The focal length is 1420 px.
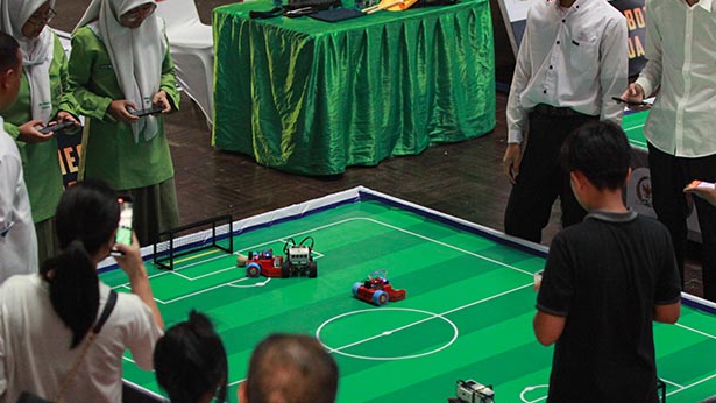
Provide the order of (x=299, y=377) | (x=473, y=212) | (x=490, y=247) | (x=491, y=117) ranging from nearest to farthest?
(x=299, y=377)
(x=490, y=247)
(x=473, y=212)
(x=491, y=117)

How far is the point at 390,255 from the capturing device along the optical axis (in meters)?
6.79

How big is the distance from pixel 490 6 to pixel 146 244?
492cm

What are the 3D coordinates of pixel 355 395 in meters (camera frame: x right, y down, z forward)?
(-0.01, 0.74, 5.45)

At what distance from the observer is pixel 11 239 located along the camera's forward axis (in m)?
4.78

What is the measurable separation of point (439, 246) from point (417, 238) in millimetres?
150

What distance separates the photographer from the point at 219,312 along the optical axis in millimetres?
6121

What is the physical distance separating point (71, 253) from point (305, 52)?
5106 millimetres

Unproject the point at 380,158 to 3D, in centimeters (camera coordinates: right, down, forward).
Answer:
(14, -28, 924)

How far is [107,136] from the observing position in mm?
6369

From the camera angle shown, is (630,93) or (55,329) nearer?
(55,329)

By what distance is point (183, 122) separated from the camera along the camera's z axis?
1012 cm

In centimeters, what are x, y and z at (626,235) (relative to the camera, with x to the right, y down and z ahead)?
(79, 10, 414)

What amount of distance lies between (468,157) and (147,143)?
3359 mm

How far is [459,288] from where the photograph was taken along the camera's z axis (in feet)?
21.1

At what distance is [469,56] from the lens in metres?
9.64

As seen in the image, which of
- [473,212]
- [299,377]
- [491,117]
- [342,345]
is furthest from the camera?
[491,117]

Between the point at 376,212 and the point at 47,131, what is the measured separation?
209 cm

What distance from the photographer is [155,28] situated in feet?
21.1

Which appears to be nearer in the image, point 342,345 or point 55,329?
point 55,329

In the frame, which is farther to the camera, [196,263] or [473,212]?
[473,212]

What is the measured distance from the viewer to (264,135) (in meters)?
9.15

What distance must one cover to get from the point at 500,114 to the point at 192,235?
4.04 metres
